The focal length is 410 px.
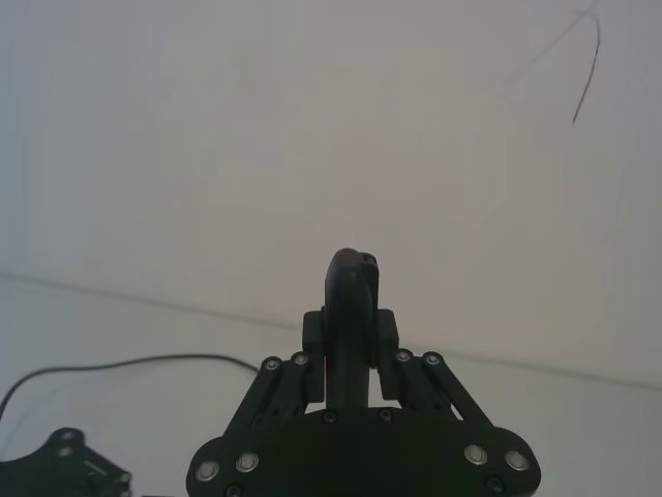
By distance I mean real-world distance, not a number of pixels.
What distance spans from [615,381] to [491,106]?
0.376m

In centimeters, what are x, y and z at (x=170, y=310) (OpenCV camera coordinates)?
(-24.9, 9.4, 62.0)

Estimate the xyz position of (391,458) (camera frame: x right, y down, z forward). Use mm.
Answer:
(14, 52, 100)

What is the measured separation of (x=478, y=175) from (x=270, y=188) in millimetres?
268

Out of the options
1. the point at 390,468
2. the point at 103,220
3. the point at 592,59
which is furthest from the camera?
the point at 103,220

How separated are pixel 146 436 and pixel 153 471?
1.76 inches

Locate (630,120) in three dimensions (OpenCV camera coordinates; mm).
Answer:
(311, -134, 420)

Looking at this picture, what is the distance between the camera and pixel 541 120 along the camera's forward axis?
0.443 m

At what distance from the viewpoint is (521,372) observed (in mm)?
522

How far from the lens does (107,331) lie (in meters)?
0.565

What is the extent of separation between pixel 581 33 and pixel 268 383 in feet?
1.526

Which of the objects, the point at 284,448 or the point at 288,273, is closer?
the point at 284,448

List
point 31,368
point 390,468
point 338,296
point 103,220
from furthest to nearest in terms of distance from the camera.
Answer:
point 103,220 → point 31,368 → point 338,296 → point 390,468

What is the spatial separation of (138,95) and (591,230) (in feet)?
1.980

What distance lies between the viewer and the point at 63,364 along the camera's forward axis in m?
0.493

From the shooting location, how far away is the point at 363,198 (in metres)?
0.524

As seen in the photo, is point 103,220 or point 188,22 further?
point 103,220

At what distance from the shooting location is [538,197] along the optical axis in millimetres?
469

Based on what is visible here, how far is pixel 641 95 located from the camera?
411mm

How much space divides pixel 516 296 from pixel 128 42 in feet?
1.982

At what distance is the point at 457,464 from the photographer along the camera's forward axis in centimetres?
9.8

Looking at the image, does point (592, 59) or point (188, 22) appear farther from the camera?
point (188, 22)

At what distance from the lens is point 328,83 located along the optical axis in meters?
0.486
